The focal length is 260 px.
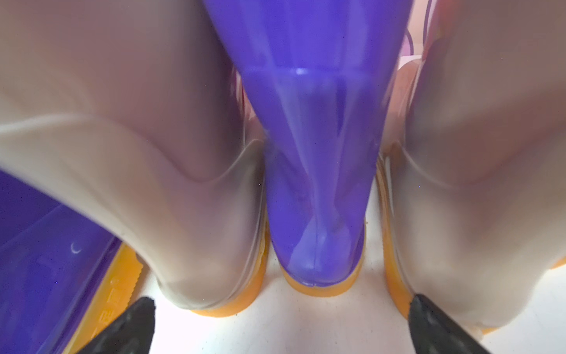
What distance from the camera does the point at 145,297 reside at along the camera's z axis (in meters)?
0.090

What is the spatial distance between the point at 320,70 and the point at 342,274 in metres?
0.107

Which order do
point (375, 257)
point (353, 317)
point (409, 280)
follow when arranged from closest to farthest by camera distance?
point (409, 280) < point (353, 317) < point (375, 257)

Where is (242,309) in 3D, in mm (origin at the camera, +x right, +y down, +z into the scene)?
(-25, 77, 169)

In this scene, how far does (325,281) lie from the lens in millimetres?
137

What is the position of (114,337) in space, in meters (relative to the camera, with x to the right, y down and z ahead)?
(-0.046, 0.041, 0.074)

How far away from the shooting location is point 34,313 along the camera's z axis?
0.120 meters

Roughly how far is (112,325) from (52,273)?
76mm

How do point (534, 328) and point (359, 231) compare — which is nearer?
point (359, 231)

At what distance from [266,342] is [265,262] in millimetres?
41

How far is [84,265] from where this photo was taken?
5.52 inches

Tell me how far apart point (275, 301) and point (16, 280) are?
127 mm

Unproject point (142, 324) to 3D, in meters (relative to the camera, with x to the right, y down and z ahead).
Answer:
(-0.045, 0.044, 0.088)

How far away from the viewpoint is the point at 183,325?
0.550 ft

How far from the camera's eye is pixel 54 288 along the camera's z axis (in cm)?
12.7

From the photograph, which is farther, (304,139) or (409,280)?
(409,280)

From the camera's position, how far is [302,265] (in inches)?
5.15

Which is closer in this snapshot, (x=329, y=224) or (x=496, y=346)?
(x=329, y=224)

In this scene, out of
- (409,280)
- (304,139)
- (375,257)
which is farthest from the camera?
(375,257)

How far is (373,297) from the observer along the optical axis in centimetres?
16.9

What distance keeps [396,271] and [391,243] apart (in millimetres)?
15

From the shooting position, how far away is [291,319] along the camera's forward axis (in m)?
0.165

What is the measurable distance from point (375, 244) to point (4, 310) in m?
0.197
